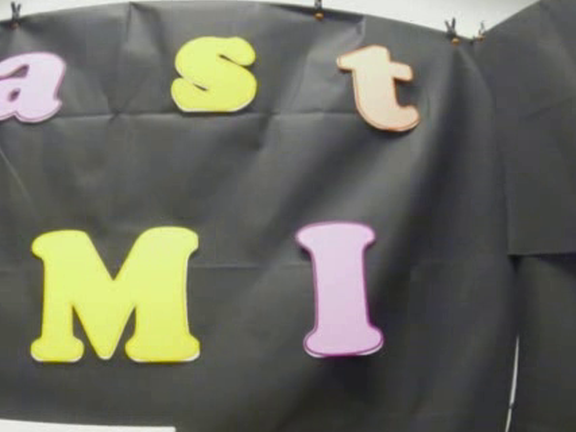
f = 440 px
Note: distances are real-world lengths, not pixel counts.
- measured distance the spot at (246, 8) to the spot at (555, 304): 42.8 in
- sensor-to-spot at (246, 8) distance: 40.9 in
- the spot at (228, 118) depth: 36.8 in
